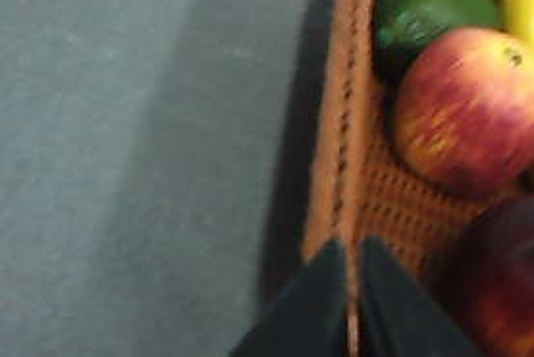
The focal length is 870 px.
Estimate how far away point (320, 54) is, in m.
0.461
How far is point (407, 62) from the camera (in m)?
0.422
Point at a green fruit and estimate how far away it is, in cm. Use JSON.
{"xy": [430, 18], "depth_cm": 42.1}
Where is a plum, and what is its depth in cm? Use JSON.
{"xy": [533, 282], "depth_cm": 29.8}
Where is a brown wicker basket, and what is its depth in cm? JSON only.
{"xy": [330, 114], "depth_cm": 31.8}
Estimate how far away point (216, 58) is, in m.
0.416
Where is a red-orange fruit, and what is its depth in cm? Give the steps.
Position in the image: (473, 109)
Edge pixels: (425, 178), (523, 47)
Size in pixels = √((523 − 425)² + (178 − 47)²) = 164 px
Actual size ≈ 7.2 cm
Distance from the camera = focal length × actual size ÷ size in pixels = 870 × 7.2 ÷ 164 = 38.2 cm
